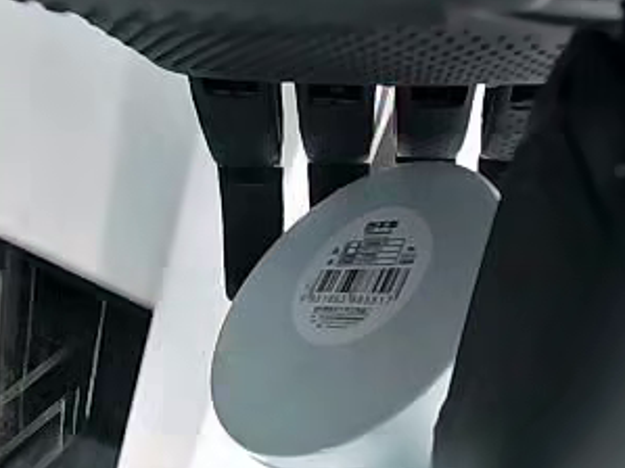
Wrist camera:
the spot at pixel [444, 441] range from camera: 7 centimetres.
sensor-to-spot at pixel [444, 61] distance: 9 centimetres.
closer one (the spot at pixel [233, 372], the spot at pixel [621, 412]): The spot at pixel [621, 412].
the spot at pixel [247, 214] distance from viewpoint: 15 centimetres.
